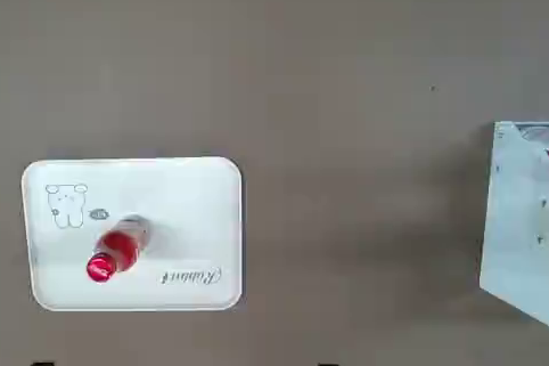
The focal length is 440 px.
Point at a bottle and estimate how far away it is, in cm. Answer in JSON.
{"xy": [123, 243], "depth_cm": 50.5}
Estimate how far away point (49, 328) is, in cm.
66.8
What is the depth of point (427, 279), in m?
0.638
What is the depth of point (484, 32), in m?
0.573
